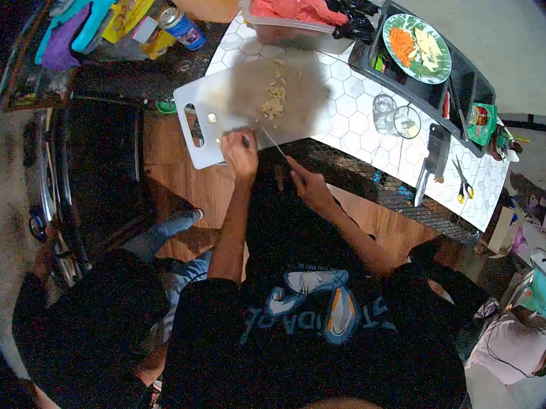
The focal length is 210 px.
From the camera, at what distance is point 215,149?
1.781 ft

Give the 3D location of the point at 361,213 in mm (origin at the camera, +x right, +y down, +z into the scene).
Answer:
(656, 63, 1453)

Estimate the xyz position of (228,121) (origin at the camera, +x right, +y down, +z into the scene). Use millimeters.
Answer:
(-122, -222, 520)

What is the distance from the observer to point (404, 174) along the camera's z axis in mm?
538

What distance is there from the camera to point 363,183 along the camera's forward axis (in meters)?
0.57

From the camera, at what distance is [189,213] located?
4.459ft

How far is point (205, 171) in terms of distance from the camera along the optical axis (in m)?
1.52

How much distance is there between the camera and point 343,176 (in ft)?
1.88

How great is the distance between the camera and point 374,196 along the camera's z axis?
580 millimetres

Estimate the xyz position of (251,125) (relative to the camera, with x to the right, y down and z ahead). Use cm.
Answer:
(-5.8, -20.7, 52.0)

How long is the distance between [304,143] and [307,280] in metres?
0.36

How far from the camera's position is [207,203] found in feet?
4.85

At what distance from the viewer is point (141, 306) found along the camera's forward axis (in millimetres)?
726

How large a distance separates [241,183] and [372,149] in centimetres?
37.2
